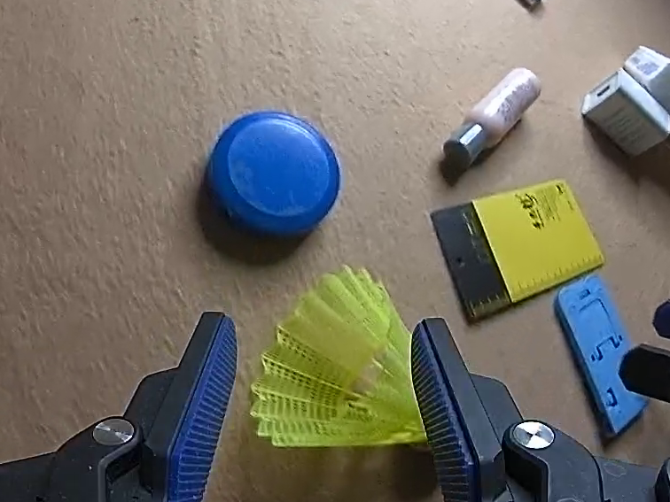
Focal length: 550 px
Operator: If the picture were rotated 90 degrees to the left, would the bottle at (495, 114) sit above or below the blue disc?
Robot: above
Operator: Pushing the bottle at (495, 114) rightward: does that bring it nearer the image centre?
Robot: no
